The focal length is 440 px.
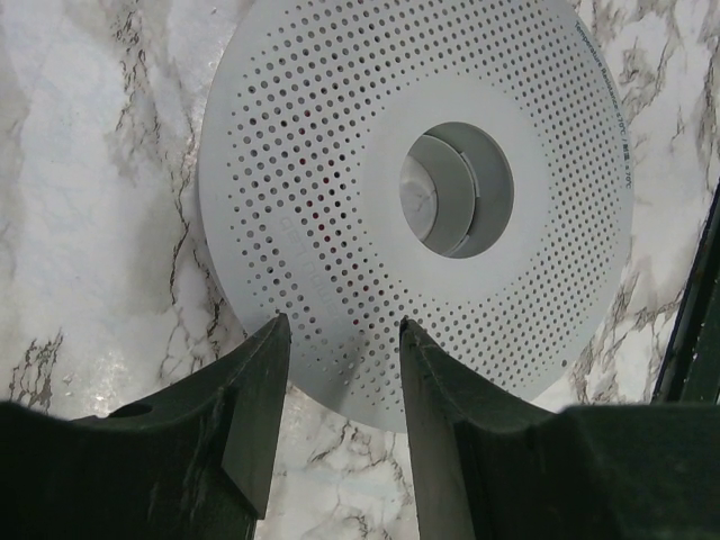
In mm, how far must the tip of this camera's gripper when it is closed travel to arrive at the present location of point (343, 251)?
29

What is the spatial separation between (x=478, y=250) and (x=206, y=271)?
124mm

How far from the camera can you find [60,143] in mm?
181

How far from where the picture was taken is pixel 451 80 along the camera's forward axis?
17.2 centimetres

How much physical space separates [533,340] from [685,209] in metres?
0.231

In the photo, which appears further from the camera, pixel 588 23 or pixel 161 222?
pixel 588 23

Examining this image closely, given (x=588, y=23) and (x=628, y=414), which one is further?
(x=588, y=23)

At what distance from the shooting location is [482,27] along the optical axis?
0.575 feet

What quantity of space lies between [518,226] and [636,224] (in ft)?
0.583

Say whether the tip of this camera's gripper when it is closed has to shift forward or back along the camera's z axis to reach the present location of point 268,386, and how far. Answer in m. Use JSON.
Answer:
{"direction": "back", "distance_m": 0.041}

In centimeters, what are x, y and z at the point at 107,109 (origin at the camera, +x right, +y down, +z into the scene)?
(-10.9, -7.1, 18.6)

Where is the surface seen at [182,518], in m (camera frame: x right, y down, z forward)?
(-0.026, 0.035, 0.063)

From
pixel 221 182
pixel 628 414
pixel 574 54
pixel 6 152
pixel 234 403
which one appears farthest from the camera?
pixel 574 54

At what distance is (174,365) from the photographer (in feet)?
0.665

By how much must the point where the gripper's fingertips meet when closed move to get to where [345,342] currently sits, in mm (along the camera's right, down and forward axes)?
(0, 6, 13)

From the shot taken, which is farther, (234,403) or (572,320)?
(572,320)

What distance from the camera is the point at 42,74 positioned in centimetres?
17.7

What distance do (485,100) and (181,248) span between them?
147mm

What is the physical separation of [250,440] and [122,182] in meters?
0.149

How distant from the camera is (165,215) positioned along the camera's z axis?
7.77 inches

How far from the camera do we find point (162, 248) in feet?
0.649

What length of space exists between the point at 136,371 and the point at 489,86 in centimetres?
19.6

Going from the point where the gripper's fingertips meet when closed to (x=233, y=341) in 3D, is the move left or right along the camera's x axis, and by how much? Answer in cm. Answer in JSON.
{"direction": "left", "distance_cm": 5.6}

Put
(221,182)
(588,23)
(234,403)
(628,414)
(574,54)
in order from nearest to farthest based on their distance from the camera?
(628,414) < (234,403) < (221,182) < (574,54) < (588,23)

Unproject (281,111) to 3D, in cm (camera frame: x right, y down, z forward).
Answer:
(-2.7, -5.5, 14.8)

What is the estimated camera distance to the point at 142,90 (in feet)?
0.625

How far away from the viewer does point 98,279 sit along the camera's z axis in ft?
0.620
